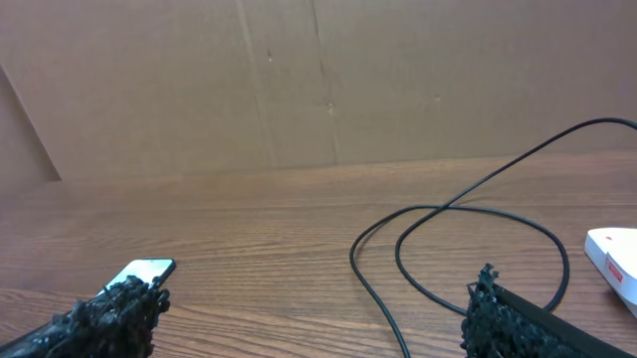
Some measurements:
**What distance lies between the phone seen at (149, 268) and the tips of the gripper? Report lengths in centimeters. Number only.**
41.5

